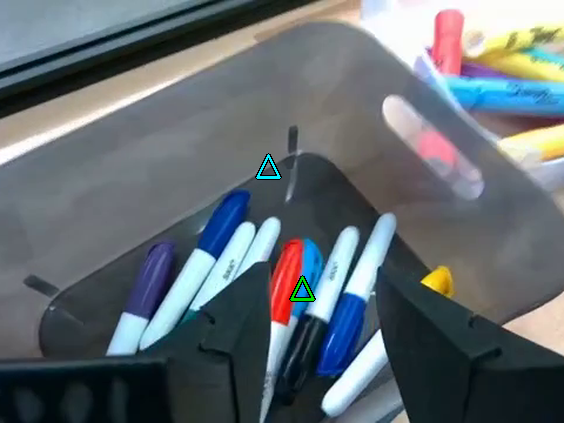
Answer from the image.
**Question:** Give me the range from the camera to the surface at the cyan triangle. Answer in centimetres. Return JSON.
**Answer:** {"answer_cm": 22.1}

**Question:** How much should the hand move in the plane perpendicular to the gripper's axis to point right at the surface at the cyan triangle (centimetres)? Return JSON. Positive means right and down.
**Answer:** {"right_cm": -2.5, "down_cm": -0.6}

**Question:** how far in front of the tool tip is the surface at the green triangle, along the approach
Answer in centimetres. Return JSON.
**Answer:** {"answer_cm": 5.9}

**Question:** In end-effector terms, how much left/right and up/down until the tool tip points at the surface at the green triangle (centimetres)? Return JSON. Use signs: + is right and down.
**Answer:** {"right_cm": -0.6, "down_cm": 3.8}

